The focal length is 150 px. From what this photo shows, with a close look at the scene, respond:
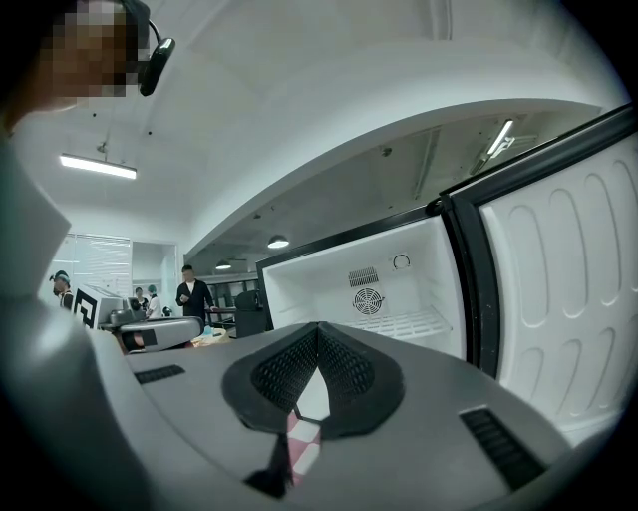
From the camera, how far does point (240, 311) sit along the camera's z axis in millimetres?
1221

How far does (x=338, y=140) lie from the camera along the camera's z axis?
1.11m

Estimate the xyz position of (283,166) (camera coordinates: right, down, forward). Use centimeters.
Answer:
(-36.1, -86.3, 137.3)

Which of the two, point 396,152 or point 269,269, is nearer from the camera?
point 269,269

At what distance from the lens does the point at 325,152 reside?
1.16m

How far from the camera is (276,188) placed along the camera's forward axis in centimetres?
150.5

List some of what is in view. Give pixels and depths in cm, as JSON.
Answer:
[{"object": "fridge", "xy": [379, 290], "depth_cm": 42.6}, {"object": "person", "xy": [192, 294], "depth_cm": 204.3}]

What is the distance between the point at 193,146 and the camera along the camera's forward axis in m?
1.88

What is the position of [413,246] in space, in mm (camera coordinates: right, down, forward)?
(230, -16, 337)

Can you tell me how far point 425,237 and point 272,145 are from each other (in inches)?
74.30

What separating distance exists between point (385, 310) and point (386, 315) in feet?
0.05

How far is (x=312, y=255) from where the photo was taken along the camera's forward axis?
11.49 inches

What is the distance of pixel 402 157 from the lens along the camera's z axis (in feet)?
8.04

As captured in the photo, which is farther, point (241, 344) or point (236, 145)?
point (236, 145)

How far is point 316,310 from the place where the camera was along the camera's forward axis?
49.3 cm

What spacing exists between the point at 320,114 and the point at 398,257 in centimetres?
164.9

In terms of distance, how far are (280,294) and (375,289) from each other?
27.4cm

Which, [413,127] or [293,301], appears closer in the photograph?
[293,301]
